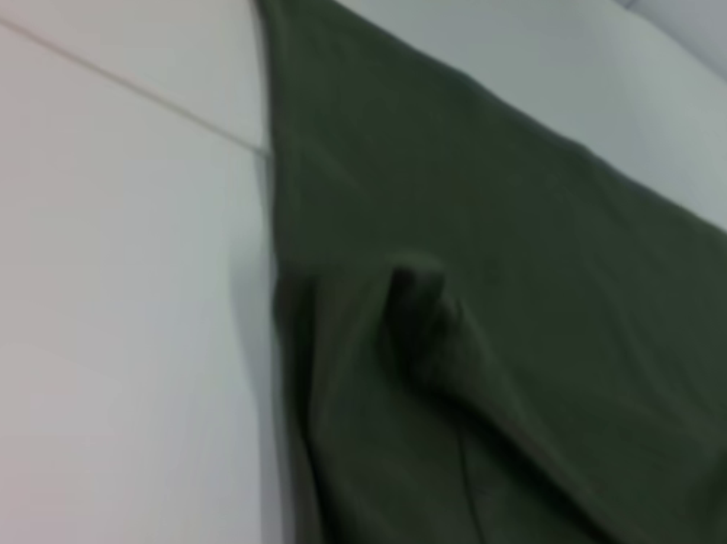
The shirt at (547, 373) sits 36.0 cm from the camera.
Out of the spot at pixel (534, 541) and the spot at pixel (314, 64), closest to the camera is the spot at pixel (534, 541).
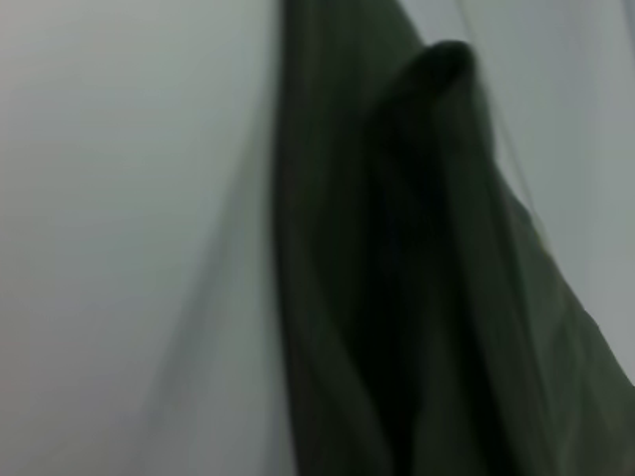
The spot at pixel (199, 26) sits 19.1 cm from the camera.
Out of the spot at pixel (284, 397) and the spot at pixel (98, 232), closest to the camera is the spot at pixel (98, 232).
